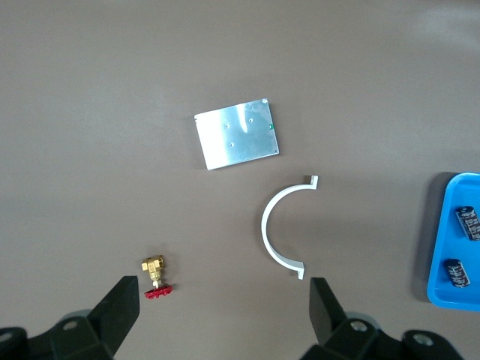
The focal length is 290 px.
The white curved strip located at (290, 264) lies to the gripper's right.
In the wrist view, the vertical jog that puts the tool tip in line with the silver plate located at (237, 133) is 11.9 centimeters up.
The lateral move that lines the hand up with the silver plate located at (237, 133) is 0.1 centimeters right.
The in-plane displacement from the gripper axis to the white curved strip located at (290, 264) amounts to 10.1 centimeters right and 12.5 centimeters down.
